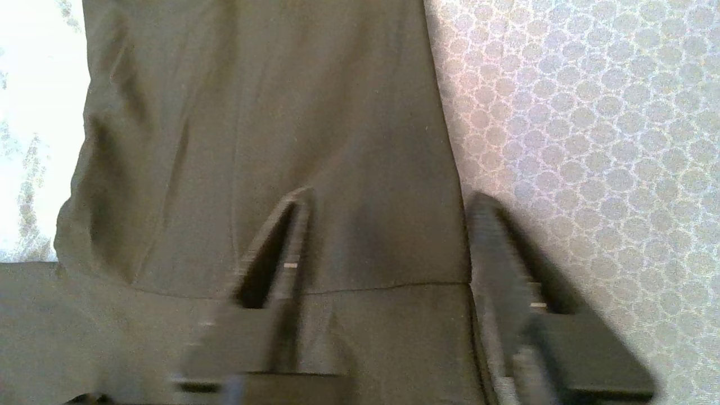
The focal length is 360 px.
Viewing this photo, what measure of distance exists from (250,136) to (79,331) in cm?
12.4

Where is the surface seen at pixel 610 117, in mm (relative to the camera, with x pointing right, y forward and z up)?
(80, 114, 29)

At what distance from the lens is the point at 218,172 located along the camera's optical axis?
6.31 inches

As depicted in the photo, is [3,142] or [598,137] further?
[3,142]

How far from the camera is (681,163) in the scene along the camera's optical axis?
4.17 inches

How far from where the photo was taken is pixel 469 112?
0.430 feet

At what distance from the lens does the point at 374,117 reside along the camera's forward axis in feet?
0.461

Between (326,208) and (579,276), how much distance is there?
0.089 metres

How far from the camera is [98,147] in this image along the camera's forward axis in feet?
0.578

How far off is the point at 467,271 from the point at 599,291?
3.9 centimetres

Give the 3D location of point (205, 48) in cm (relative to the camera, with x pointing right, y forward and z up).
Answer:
(-7.4, 17.1, 7.5)

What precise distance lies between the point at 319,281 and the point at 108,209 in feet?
0.381

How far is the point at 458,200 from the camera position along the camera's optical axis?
12.4 centimetres

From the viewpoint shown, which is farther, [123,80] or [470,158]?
[123,80]

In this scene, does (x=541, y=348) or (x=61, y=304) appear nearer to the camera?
(x=541, y=348)

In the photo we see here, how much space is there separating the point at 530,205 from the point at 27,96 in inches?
12.06

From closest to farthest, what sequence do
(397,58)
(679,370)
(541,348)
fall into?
1. (541,348)
2. (679,370)
3. (397,58)

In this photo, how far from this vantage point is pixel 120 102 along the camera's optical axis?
0.178 meters

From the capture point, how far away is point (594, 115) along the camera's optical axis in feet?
0.380

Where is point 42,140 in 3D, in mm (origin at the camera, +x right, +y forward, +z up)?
(-200, 224, 41)

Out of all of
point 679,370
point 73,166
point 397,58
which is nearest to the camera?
point 679,370

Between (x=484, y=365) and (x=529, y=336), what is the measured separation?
0.144ft

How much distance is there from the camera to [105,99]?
18.1cm
